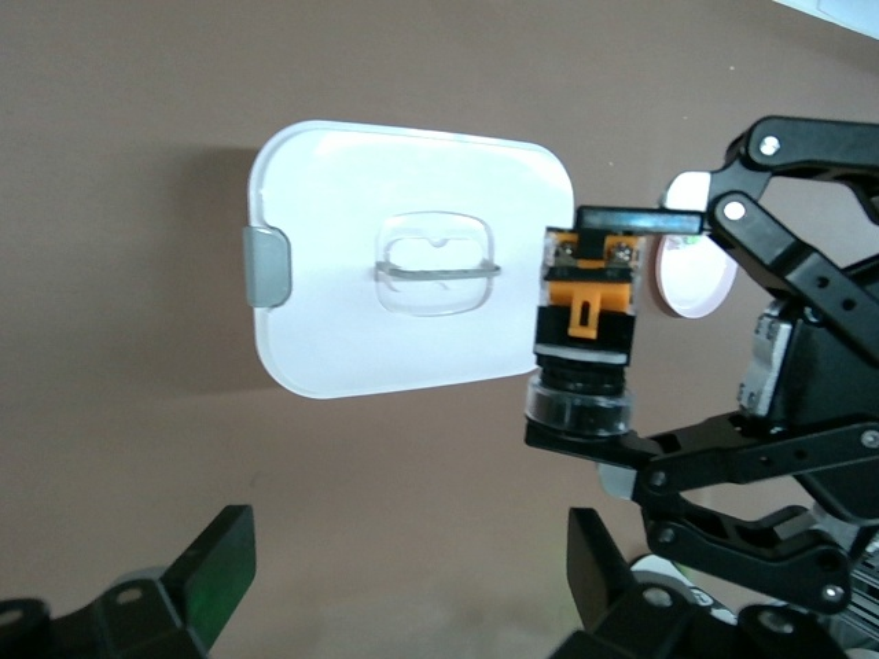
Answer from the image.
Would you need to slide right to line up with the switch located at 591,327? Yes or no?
Yes
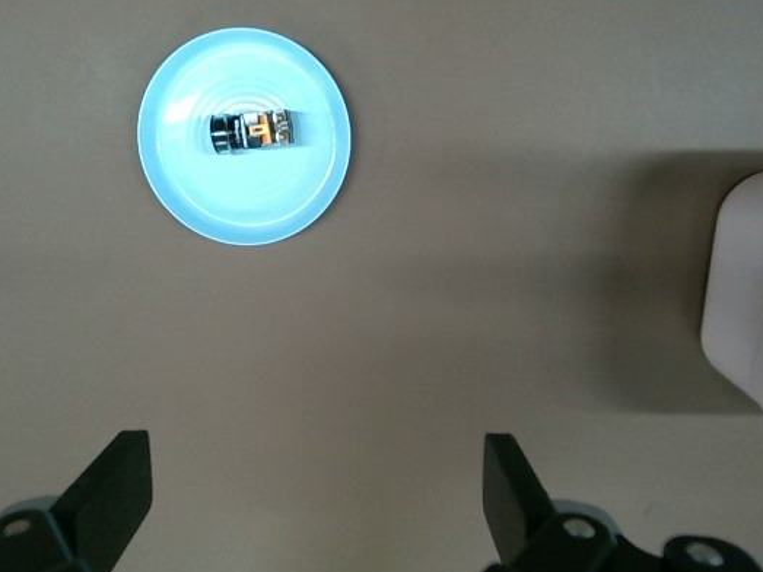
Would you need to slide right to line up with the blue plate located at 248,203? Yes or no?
No
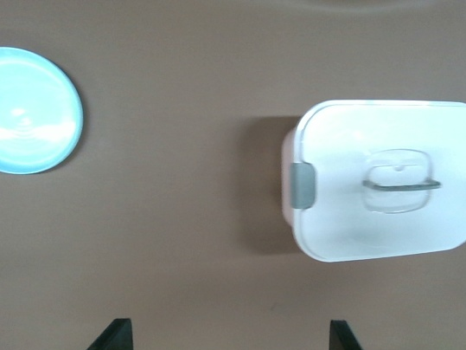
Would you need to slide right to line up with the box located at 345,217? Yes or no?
Yes
